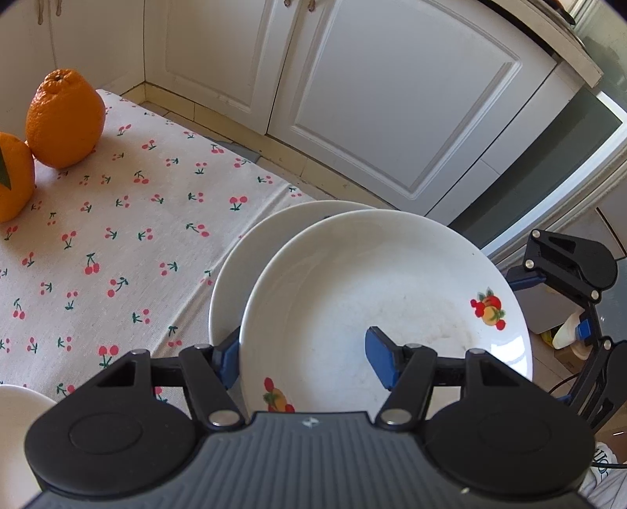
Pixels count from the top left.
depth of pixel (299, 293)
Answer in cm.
16.3 centimeters.

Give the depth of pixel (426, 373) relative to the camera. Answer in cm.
8.1 centimeters.

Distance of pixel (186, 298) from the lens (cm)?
17.9 centimeters.

